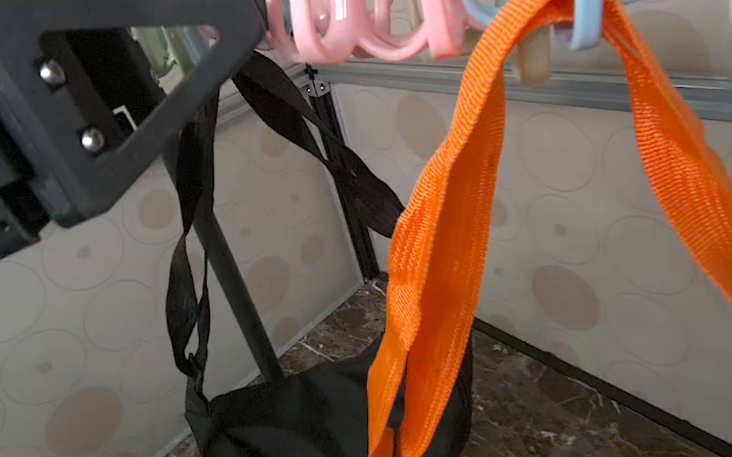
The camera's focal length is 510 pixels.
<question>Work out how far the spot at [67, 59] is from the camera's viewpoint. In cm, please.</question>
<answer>around 15 cm</answer>
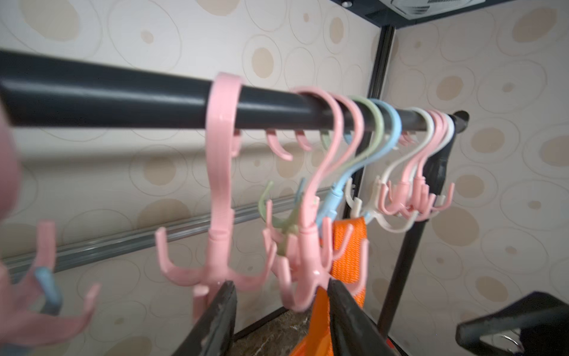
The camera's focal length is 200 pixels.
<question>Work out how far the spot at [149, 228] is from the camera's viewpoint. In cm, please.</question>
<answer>around 43 cm</answer>
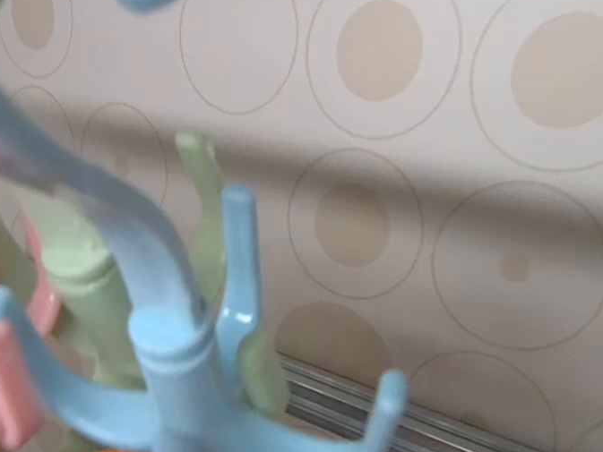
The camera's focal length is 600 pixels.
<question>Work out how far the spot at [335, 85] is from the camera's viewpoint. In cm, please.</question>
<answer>around 43 cm</answer>
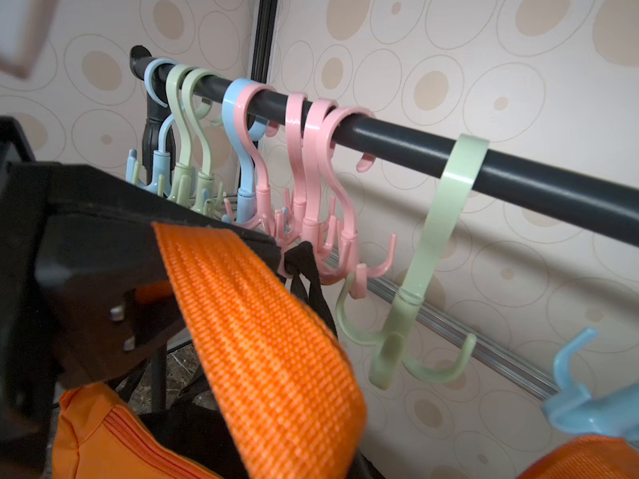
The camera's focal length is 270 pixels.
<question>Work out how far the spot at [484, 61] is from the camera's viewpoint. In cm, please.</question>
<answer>around 41 cm</answer>
